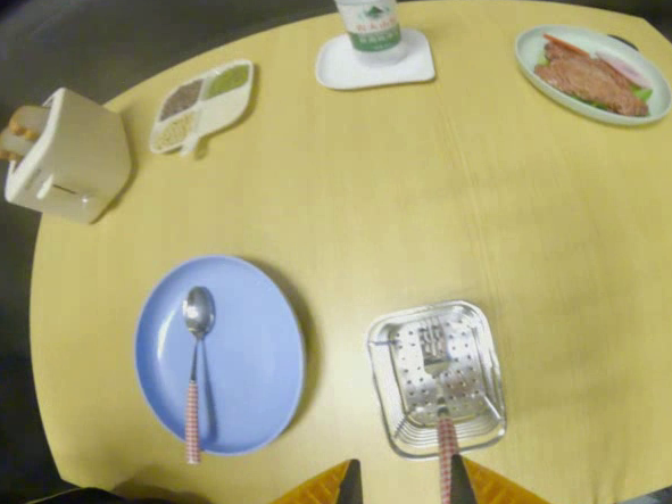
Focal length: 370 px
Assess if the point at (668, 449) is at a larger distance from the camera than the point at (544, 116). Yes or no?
no
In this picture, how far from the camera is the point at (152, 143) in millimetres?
471 mm
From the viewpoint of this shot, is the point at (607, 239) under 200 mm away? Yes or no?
no
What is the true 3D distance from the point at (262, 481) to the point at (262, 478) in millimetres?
5 mm
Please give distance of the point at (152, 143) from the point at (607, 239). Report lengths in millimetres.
569 mm
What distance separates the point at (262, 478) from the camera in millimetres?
300 mm
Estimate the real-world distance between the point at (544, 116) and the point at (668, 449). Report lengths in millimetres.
406 mm
